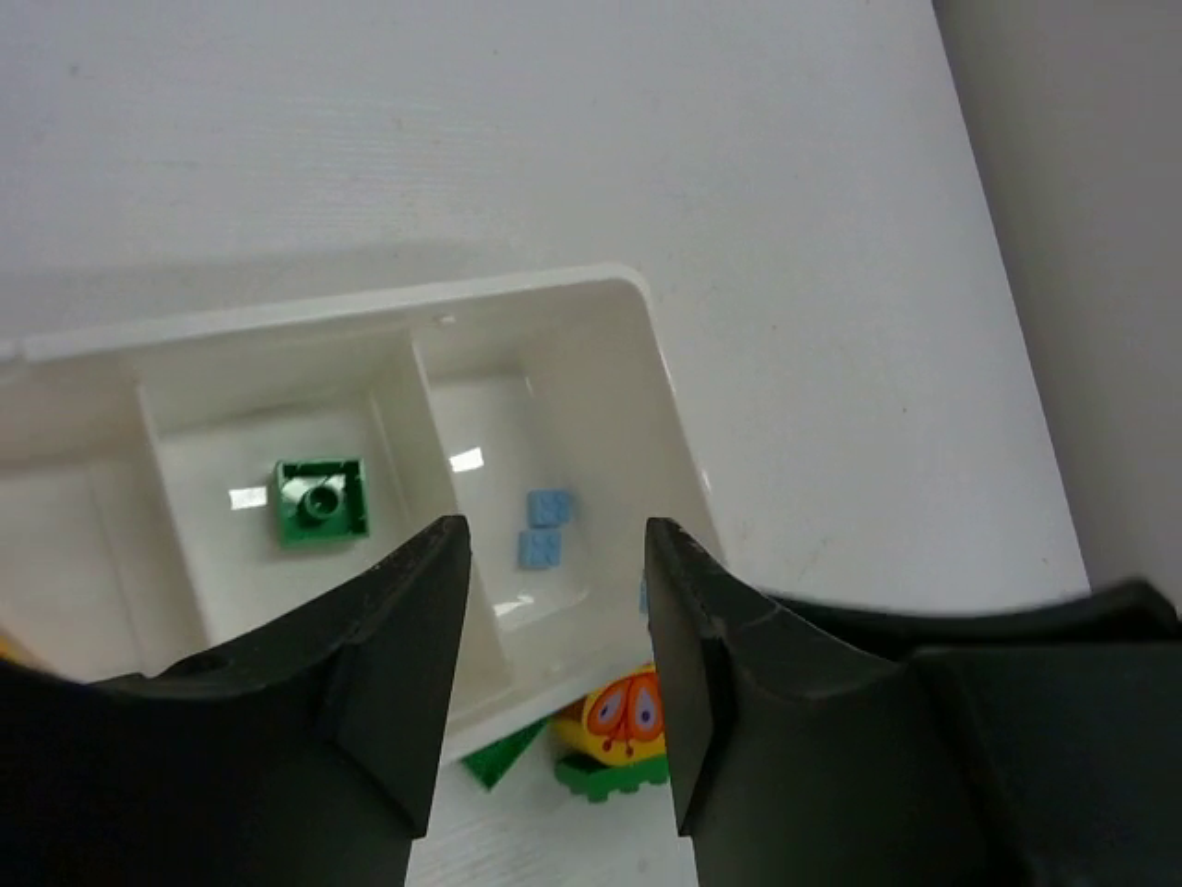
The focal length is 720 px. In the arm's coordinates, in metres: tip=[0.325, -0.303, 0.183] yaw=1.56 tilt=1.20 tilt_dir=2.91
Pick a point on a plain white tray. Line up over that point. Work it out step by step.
Plain white tray: at (477, 392)
Spot straight below the gripper: (375, 586)
Error right in the picture ≈ 0.040 m
Error up in the picture ≈ 0.089 m
Picture right, in the arm's axes = (cos(yaw), sin(yaw)) = (cos(1.56), sin(1.56)) = (0.011, 1.000)
Picture up, in the arm's axes = (-sin(yaw), cos(yaw)) = (-1.000, 0.011)
Move = error right × picture right + error up × picture up = 0.040 × (0.011, 1.000) + 0.089 × (-1.000, 0.011) = (-0.089, 0.041) m
New position = tip + move = (0.325, -0.303) + (-0.089, 0.041) = (0.236, -0.262) m
Length of the move = √((-0.089)² + 0.041²) = 0.098 m
Lined up to begin with (within 0.02 m)? 0.098 ≥ 0.02, so no
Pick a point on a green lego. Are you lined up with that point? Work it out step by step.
Green lego: at (588, 777)
Spot straight below the gripper: (375, 586)
Error right in the picture ≈ 0.088 m
Error up in the picture ≈ -0.078 m
Picture right, in the arm's axes = (cos(yaw), sin(yaw)) = (cos(1.56), sin(1.56)) = (0.011, 1.000)
Picture up, in the arm's axes = (-sin(yaw), cos(yaw)) = (-1.000, 0.011)
Move = error right × picture right + error up × picture up = 0.088 × (0.011, 1.000) + (-0.078) × (-1.000, 0.011) = (0.079, 0.087) m
New position = tip + move = (0.325, -0.303) + (0.079, 0.087) = (0.404, -0.216) m
Length of the move = √(0.079² + 0.087²) = 0.118 m
Lined up (within 0.02 m)? 0.118 ≥ 0.02, so no
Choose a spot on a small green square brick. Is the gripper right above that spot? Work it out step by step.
Small green square brick: at (318, 490)
Spot straight below the gripper: (375, 586)
Error right in the picture ≈ -0.028 m
Error up in the picture ≈ 0.033 m
Picture right, in the arm's axes = (cos(yaw), sin(yaw)) = (cos(1.56), sin(1.56)) = (0.011, 1.000)
Picture up, in the arm's axes = (-sin(yaw), cos(yaw)) = (-1.000, 0.011)
Move = error right × picture right + error up × picture up = -0.028 × (0.011, 1.000) + 0.033 × (-1.000, 0.011) = (-0.033, -0.028) m
New position = tip + move = (0.325, -0.303) + (-0.033, -0.028) = (0.292, -0.331) m
Length of the move = √((-0.033)² + (-0.028)²) = 0.043 m
Lined up (within 0.02 m)? 0.043 ≥ 0.02, so no
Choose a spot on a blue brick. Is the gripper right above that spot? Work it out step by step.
Blue brick: at (540, 546)
Spot straight below the gripper: (375, 586)
Error right in the picture ≈ 0.071 m
Error up in the picture ≈ 0.019 m
Picture right, in the arm's axes = (cos(yaw), sin(yaw)) = (cos(1.56), sin(1.56)) = (0.011, 1.000)
Picture up, in the arm's axes = (-sin(yaw), cos(yaw)) = (-1.000, 0.011)
Move = error right × picture right + error up × picture up = 0.071 × (0.011, 1.000) + 0.019 × (-1.000, 0.011) = (-0.018, 0.071) m
New position = tip + move = (0.325, -0.303) + (-0.018, 0.071) = (0.307, -0.232) m
Length of the move = √((-0.018)² + 0.071²) = 0.073 m
Lined up (within 0.02 m)? 0.073 ≥ 0.02, so no
